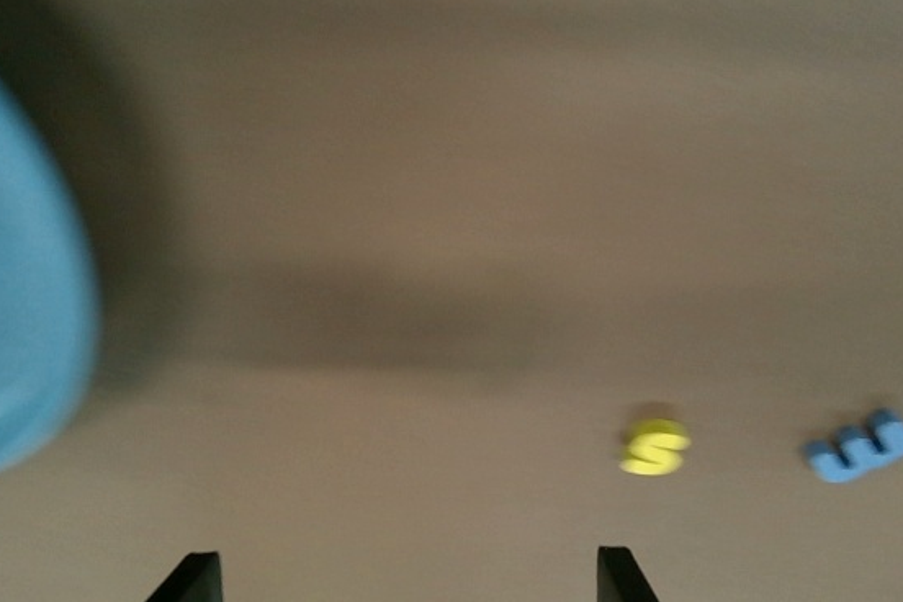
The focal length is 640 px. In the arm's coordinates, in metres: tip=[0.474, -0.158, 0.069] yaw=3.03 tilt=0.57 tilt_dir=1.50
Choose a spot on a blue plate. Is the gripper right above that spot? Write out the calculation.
Blue plate: pixel (10, 277)
Where the gripper would land: (415, 366)
Gap right in the image ≈ -0.117 m
Gap up in the image ≈ 0.049 m
Image right, in the arm's axes = (cos(yaw), sin(yaw)) = (cos(3.03), sin(3.03)) = (-0.994, 0.111)
Image up, in the arm's axes = (-sin(yaw), cos(yaw)) = (-0.111, -0.994)
Move = gap right * image right + gap up * image up = -0.117 * (-0.994, 0.111) + 0.049 * (-0.111, -0.994) = (0.111, -0.062) m
New position = tip + move = (0.474, -0.158) + (0.111, -0.062) = (0.585, -0.220) m
Length of the move = sqrt(0.111^2 + (-0.062)^2) = 0.127 m
Lined up (within 0.02 m)? 0.127 >= 0.02, so no
